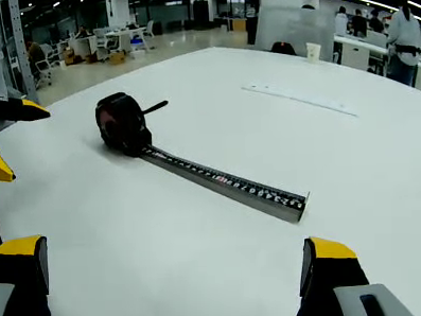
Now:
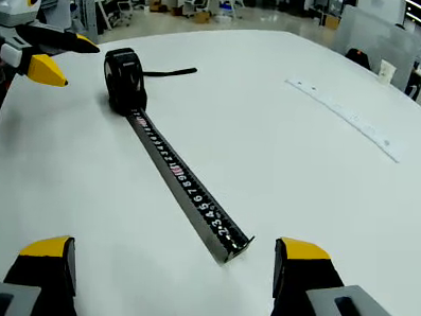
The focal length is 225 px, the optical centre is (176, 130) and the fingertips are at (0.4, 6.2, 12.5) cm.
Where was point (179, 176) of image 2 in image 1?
[227, 182]
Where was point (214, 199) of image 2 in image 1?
[264, 185]
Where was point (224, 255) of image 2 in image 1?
[295, 215]
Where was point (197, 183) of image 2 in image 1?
[244, 181]
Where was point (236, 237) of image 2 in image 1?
[296, 200]
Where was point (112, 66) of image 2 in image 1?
[112, 112]
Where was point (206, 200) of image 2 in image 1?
[259, 189]
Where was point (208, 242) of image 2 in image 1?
[275, 214]
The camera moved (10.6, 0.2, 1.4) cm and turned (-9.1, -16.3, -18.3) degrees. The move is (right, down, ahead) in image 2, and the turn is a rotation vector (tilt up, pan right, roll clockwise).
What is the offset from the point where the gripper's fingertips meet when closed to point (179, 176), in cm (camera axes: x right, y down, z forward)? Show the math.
Same point in image 1: (227, 182)
Lens distortion: small
With the camera's turn undone = (227, 182) rotated by (9.1, 16.3, 18.3) degrees = (282, 174)
Disparity in x = 282 - 179 = 103 px
Pixels from centre = 282 - 176 = 106 px
Depth = (focal length * move right - pixels from centre * move ahead) / disparity = (225 * 10.6 - 106 * 1.4) / 103 = (2385 - 148.4) / 103 = 2236.6 / 103 = 21.7 cm
Right of the camera = (x - centre x) * depth / focal length = (179 - 176) * 21.7 / 225 = 0.3 cm
Down from the camera = (y - centre y) * depth / focal length = (176 - 130) * 21.7 / 225 = 4.4 cm
From the fingertips = (right, down, depth) - fingertips = (0.3, 4.4, 21.7) - (0.4, 6.2, 12.5) = (-0.1, -1.8, 9.2) cm
Between the fingers? no
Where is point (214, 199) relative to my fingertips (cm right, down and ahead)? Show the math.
Same point in image 1: (264, 185)
Lens distortion: small
With the camera's turn undone = (264, 185) rotated by (9.1, 16.3, 18.3) degrees = (323, 193)
Disparity in x = 323 - 214 = 109 px
Pixels from centre = 323 - 176 = 147 px
Depth = (focal length * move right - pixels from centre * move ahead) / disparity = (225 * 10.6 - 147 * 1.4) / 109 = (2385 - 205.8) / 109 = 2179.2 / 109 = 20.0 cm
Right of the camera ~ 3.5 cm
Down from the camera ~ 6.4 cm
From the fingertips = (right, down, depth) - fingertips = (3.5, 6.4, 20.0) - (0.4, 6.2, 12.5) = (3.1, 0.2, 7.5) cm
Between the fingers? no
